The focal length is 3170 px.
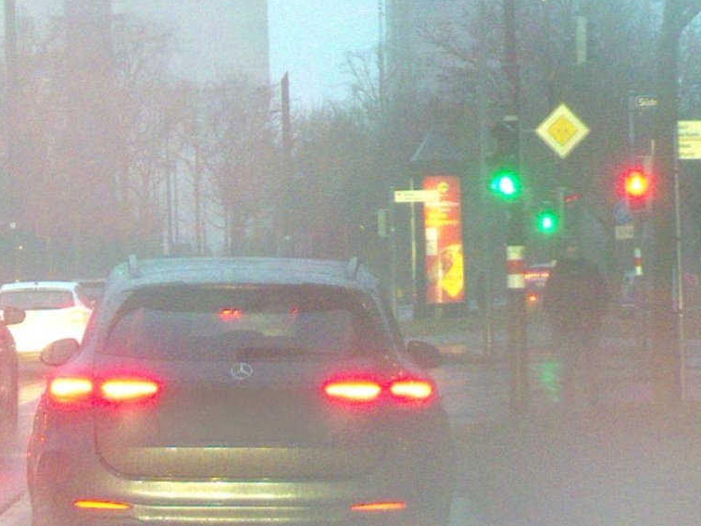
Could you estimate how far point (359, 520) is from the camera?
13.0m

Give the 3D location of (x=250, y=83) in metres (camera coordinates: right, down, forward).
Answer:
(-0.41, -0.73, 13.05)

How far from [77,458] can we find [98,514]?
243 millimetres

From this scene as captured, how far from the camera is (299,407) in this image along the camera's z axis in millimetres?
13082

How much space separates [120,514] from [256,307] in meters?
1.01

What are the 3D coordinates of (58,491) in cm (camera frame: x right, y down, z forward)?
(-120, 93, 1305)

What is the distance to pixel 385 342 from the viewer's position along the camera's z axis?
42.9ft

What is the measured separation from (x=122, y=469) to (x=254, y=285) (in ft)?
3.05

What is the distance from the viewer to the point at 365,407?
43.0 ft

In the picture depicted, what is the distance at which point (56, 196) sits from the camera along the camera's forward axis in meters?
13.1

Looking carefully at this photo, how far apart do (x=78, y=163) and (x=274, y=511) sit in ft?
5.32

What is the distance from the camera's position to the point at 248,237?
13058mm

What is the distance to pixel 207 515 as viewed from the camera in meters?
13.0

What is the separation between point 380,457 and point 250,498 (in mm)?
567

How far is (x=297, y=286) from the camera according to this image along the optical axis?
1313 centimetres

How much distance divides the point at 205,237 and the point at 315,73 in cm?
81

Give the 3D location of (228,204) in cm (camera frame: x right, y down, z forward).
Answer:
(-51, -24, 1310)

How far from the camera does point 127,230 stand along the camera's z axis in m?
13.1
